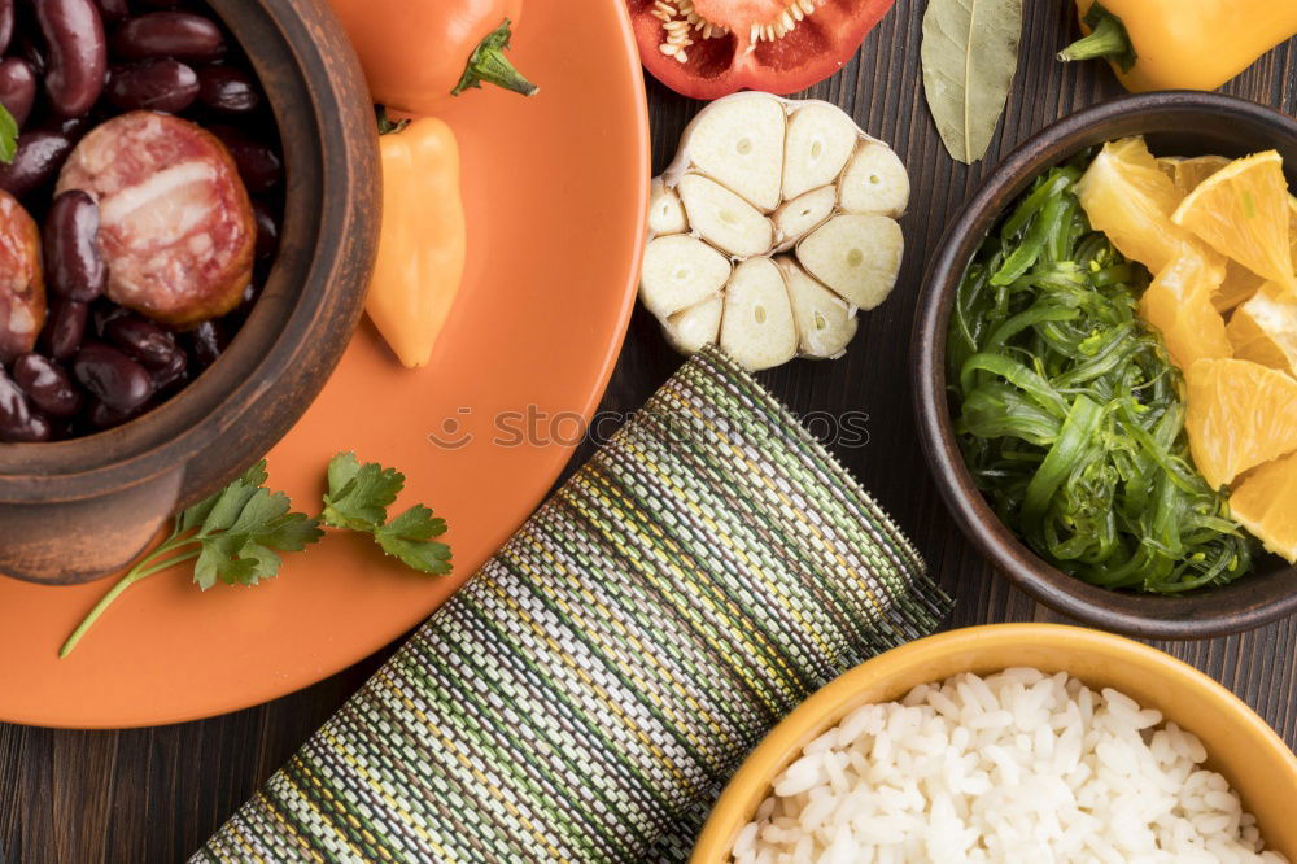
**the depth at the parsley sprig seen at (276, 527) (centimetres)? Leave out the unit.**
41.0

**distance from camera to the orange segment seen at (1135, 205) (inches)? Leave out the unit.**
16.5

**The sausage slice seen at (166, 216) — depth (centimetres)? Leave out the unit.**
34.9

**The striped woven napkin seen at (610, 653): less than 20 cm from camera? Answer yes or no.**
no

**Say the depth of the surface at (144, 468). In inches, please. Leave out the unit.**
13.6

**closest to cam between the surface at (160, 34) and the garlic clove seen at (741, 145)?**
surface at (160, 34)

